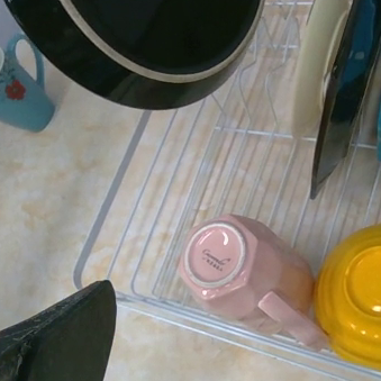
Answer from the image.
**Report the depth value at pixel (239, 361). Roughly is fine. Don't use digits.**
Four hundred thirty-nine millimetres.

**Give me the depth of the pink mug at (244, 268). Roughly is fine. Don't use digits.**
Three hundred twenty-six millimetres.

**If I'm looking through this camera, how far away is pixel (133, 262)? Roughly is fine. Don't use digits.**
Five hundred forty-nine millimetres.

